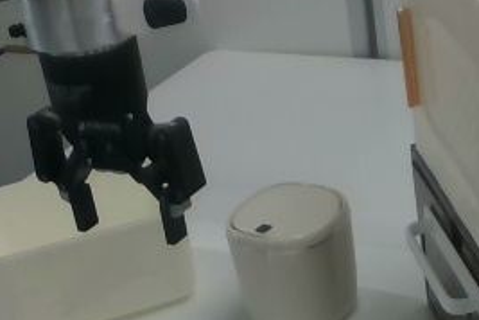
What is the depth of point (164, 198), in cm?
85.9
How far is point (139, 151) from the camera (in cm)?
85.0
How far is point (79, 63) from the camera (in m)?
0.80
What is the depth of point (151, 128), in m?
0.84
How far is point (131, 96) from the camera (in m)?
0.83
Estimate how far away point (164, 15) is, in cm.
80.7
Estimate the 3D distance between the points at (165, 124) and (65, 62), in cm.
8.6
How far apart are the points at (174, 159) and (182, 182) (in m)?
0.02
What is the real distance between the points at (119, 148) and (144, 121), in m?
0.03
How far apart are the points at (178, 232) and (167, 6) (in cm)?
17.9
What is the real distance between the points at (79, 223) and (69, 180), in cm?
4.1
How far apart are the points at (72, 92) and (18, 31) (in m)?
0.06
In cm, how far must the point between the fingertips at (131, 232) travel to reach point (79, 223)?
4.6
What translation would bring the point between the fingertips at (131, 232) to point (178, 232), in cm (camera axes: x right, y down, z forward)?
4.4, 0.2, -3.4
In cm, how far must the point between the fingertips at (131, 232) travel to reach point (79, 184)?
5.9
